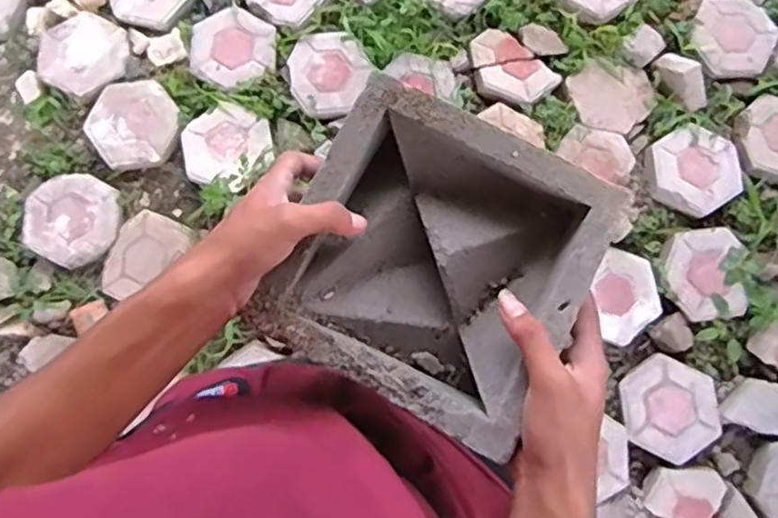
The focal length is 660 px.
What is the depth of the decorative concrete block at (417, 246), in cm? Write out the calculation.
Edges: (504, 130), (373, 389)
Real size ≈ 20.7 cm
Apparent size = √((504 - 373)² + (389 - 130)²) = 290 px
Distance = focal length · real size / apparent size = 660 · 20.7 / 290 = 47.1 cm
